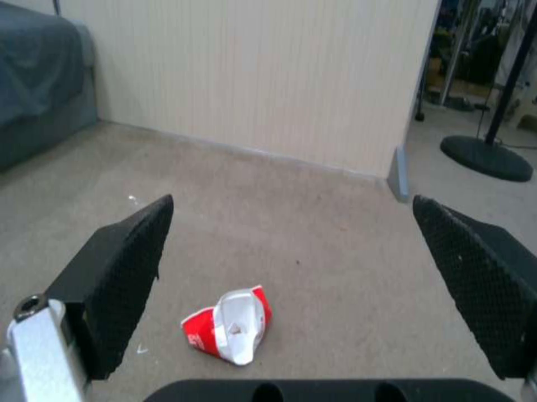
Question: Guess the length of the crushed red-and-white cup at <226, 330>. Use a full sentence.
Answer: Lengthwise, the crushed red-and-white cup at <226, 330> comes in at around 5.6 inches.

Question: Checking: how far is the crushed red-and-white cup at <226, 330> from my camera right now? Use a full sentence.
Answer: From where the picture was taken, the crushed red-and-white cup at <226, 330> is about 17.3 inches away.

